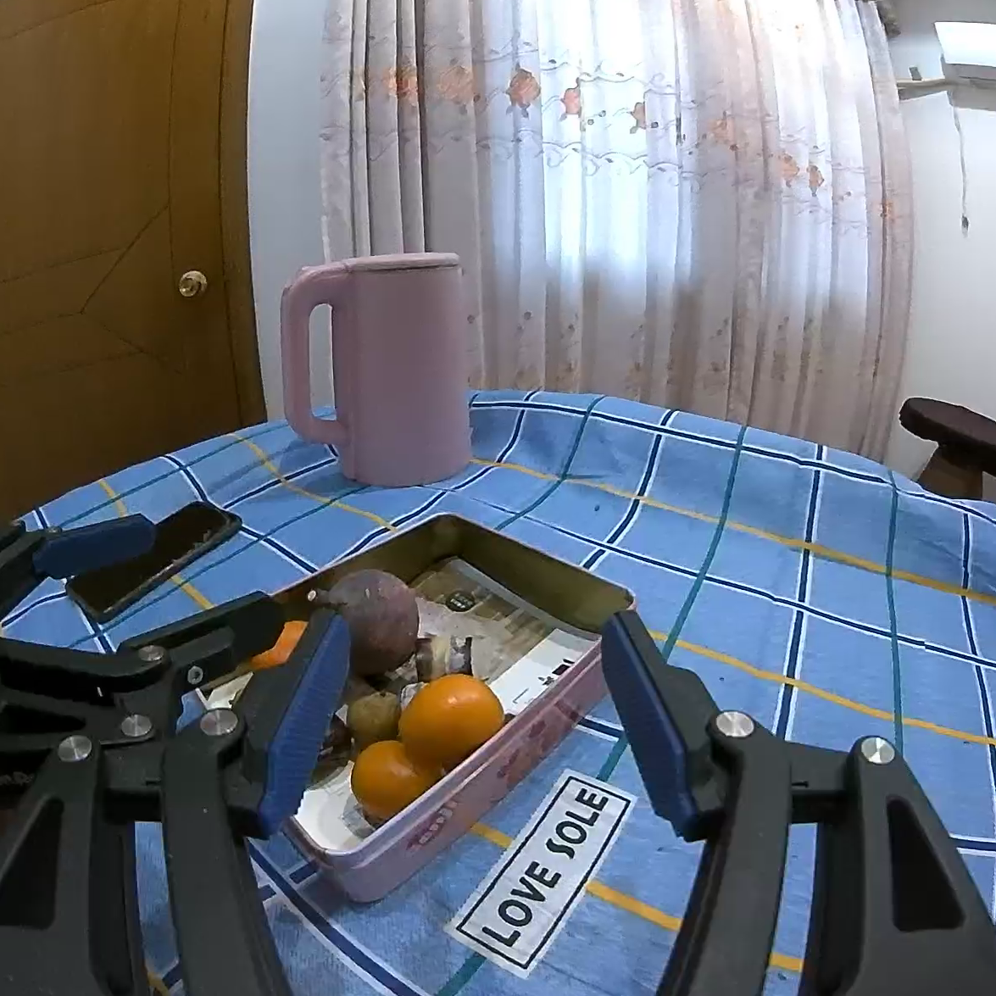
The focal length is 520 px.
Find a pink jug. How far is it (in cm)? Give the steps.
Pixel: (397, 426)
Edge pixels: (283, 374), (466, 367)
Apparent size = sqrt((466 - 283)^2 + (374 - 367)^2) = 183 px
True size: about 17.1 cm
Depth = focal length * true size / apparent size = 520 * 17.1 / 183 = 48.6 cm
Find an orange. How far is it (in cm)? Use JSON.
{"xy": [454, 714], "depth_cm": 18.6}
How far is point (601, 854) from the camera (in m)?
0.168
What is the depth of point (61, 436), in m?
0.874
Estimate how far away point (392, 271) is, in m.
0.420
